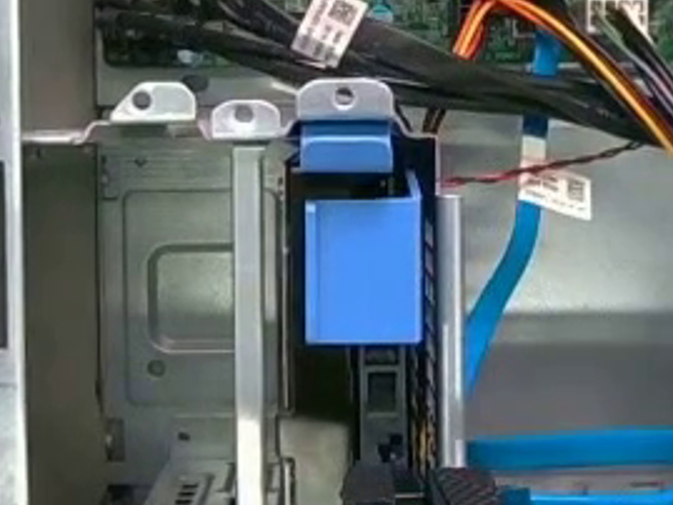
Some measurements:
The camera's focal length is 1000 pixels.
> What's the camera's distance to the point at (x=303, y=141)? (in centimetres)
Around 17.6 centimetres.
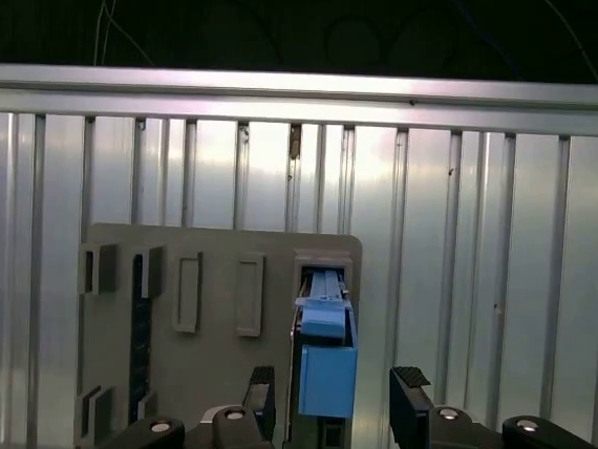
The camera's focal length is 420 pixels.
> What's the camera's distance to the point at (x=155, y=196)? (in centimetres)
Around 32.1 centimetres.
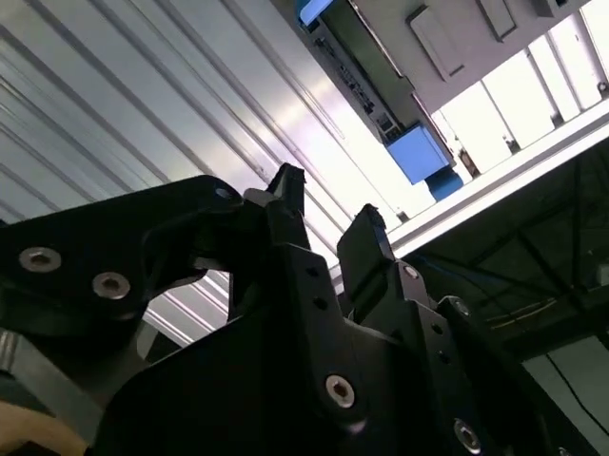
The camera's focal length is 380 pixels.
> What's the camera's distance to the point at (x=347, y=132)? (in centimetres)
Around 34.4 centimetres.
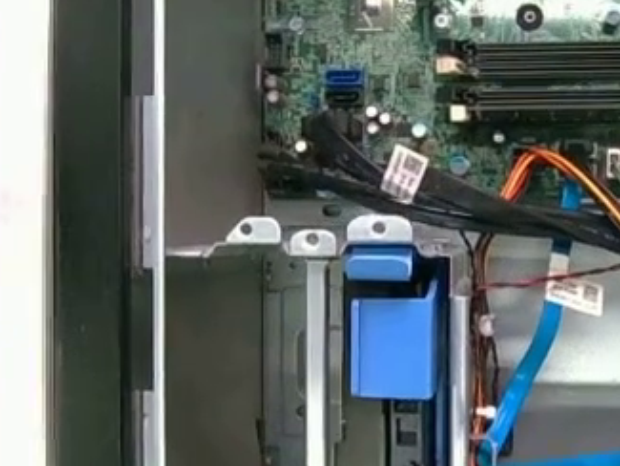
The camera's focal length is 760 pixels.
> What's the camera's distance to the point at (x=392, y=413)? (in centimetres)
Around 20.5 centimetres.
